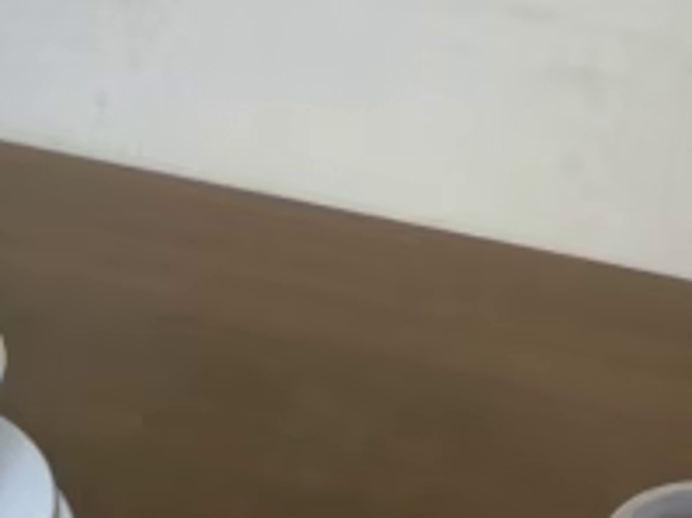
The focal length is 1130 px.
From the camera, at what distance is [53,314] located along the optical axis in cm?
52.9

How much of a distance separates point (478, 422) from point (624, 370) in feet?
0.292

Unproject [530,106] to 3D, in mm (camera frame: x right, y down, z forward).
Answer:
(98, -81, 606)

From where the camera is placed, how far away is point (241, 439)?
1.455 feet

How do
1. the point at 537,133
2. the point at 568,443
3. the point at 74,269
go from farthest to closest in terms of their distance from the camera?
the point at 537,133 → the point at 74,269 → the point at 568,443

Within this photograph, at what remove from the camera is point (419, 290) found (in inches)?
22.57

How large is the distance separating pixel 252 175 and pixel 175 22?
0.088 meters

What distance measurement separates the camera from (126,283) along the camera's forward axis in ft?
1.845

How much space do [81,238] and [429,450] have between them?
0.239m

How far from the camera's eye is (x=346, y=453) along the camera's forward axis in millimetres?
438

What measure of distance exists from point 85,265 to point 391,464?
0.209 m

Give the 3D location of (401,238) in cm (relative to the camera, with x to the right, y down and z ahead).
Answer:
(3.2, -1.1, 63.2)

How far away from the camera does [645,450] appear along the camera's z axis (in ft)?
1.473

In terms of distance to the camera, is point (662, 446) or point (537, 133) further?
point (537, 133)

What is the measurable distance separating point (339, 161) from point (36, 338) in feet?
0.693

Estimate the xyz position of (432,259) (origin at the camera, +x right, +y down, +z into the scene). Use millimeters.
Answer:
(48, 0, 611)

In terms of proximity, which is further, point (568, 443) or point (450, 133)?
point (450, 133)

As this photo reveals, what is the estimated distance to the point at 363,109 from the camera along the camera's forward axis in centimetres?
64.0

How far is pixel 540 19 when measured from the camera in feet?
1.929

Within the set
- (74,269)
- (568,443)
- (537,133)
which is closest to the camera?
(568,443)

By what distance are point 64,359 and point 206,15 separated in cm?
23.4

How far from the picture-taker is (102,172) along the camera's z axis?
68.9 centimetres

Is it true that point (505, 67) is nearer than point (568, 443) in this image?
No
